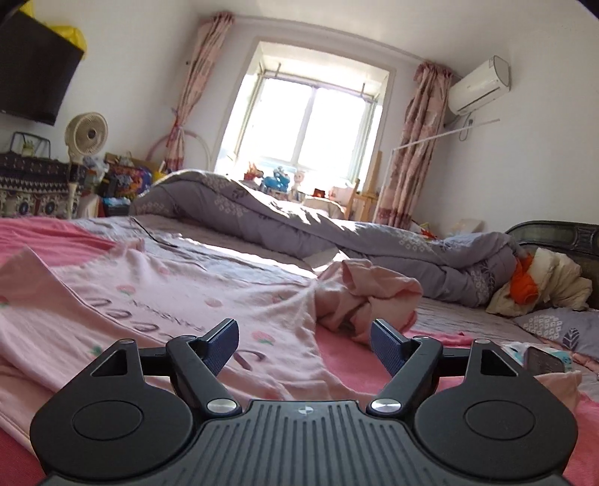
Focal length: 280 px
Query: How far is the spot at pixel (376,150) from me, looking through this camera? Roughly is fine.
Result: 98 inches
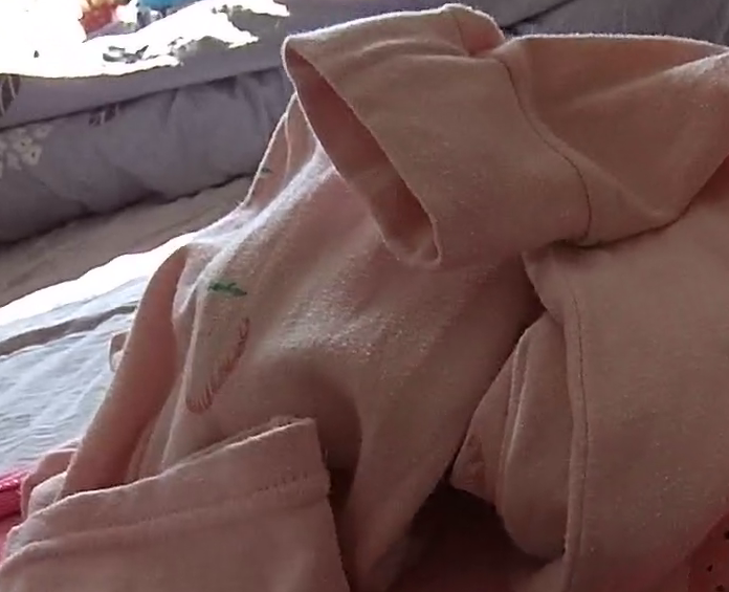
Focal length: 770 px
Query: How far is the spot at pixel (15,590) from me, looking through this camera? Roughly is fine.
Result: 7 inches
